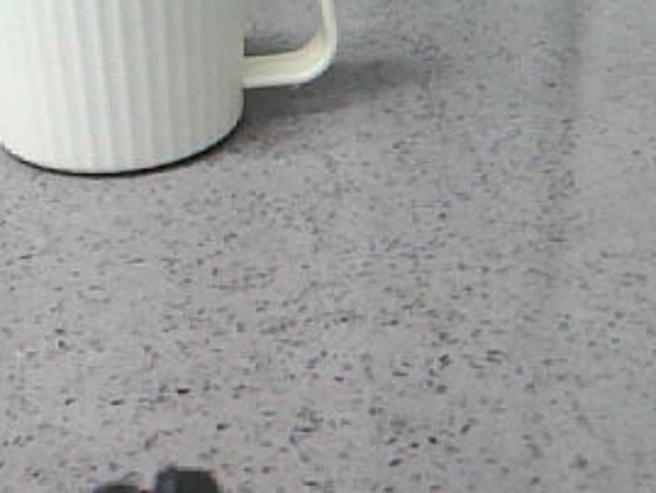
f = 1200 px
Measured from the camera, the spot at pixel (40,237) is 30.0 centimeters away.
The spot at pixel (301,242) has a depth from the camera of 29.9 centimeters.
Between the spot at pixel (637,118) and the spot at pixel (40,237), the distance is 17.4 centimeters.
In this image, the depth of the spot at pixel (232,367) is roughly 25.3 centimeters.
